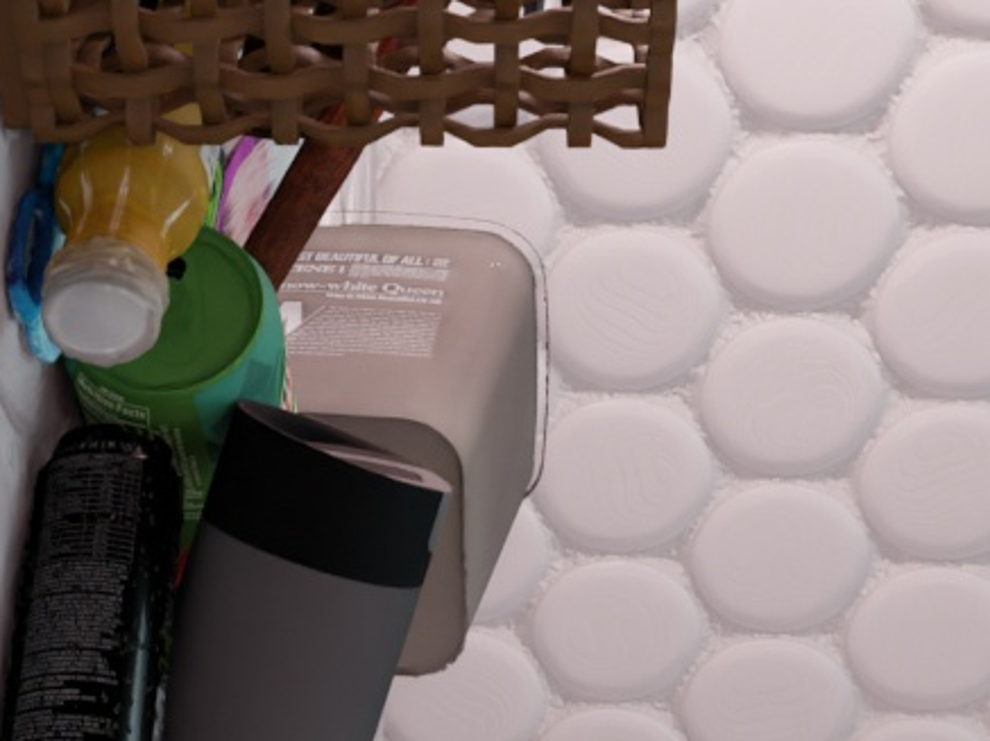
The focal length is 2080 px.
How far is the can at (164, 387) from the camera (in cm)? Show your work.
Opposite edges: (89, 420), (255, 259)
Real span ≈ 9.0 cm
Apparent span = sqrt((255 - 89)^2 + (420 - 259)^2) = 231 px
Depth = focal length * real span / apparent span = 2080 * 9.0 / 231 = 81.0 cm
